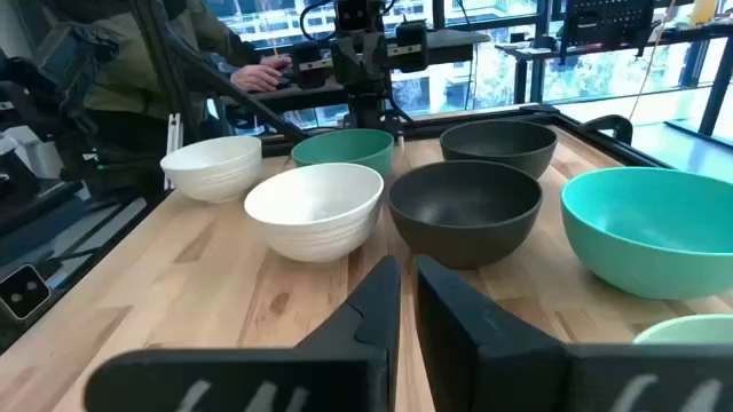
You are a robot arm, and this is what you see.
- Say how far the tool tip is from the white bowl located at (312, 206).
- 38 centimetres
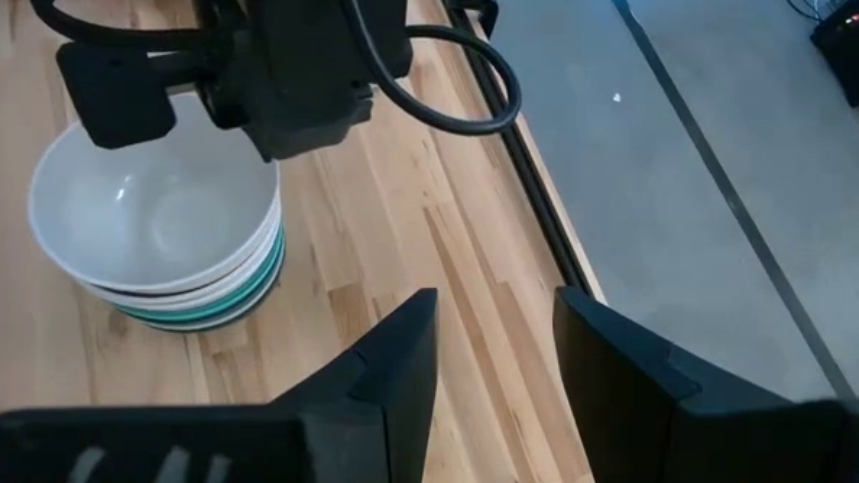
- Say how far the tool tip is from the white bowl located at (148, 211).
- 37 centimetres
